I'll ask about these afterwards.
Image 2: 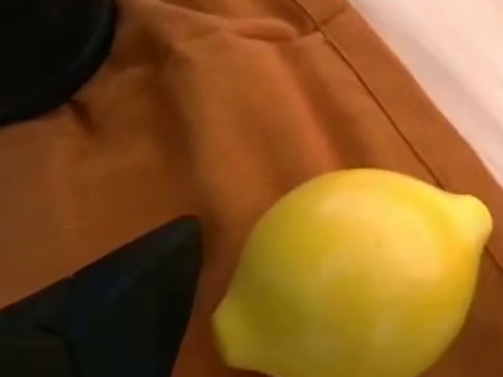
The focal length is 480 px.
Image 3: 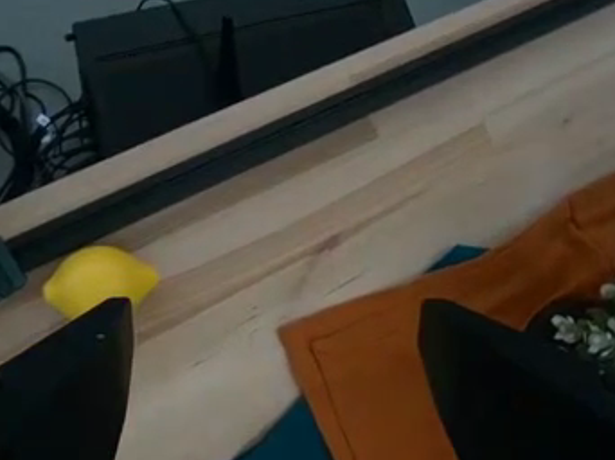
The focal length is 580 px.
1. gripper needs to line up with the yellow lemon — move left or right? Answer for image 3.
Left
